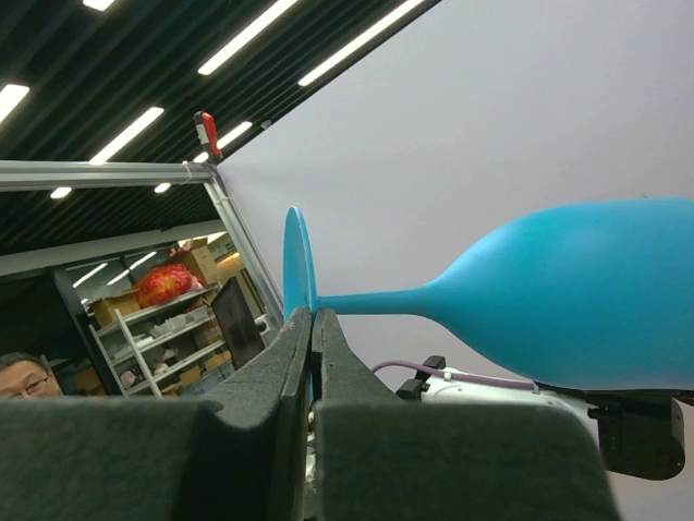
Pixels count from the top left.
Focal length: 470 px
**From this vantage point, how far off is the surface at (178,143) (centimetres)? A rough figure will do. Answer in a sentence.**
The surface at (178,143) is at a depth of 351 centimetres.

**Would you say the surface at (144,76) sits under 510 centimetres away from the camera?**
yes

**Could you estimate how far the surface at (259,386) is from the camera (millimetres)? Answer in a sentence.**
The distance from the camera to the surface at (259,386) is 84 millimetres.

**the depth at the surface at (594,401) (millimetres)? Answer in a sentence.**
The surface at (594,401) lies at roughly 433 millimetres from the camera.

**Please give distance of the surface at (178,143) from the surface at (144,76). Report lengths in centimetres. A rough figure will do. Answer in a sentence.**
The surface at (178,143) and the surface at (144,76) sit about 99 centimetres from each other.

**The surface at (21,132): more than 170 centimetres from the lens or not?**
yes

